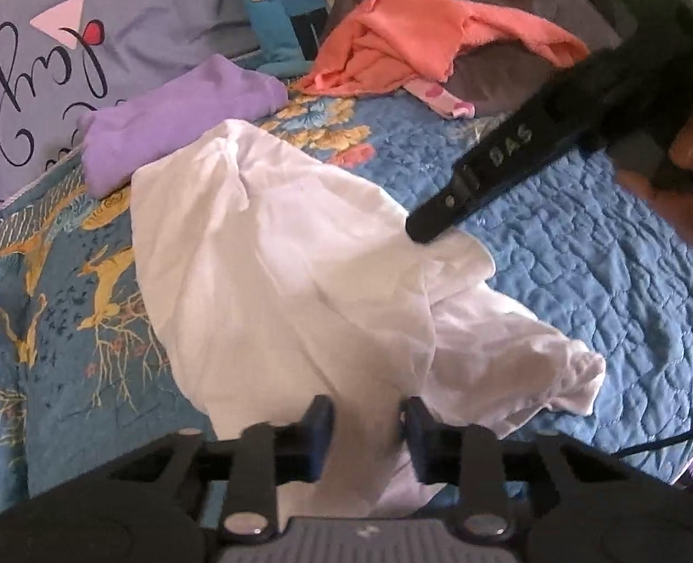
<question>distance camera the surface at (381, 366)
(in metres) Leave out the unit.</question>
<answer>0.168</answer>
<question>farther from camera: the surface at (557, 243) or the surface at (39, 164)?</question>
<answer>surface at (39, 164)</answer>
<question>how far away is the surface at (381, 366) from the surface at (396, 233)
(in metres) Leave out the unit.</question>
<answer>0.113</answer>
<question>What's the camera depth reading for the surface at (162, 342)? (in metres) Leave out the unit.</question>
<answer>0.250</answer>
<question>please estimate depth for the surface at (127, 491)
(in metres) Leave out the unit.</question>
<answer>0.061</answer>
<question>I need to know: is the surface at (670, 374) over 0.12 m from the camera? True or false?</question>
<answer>true</answer>
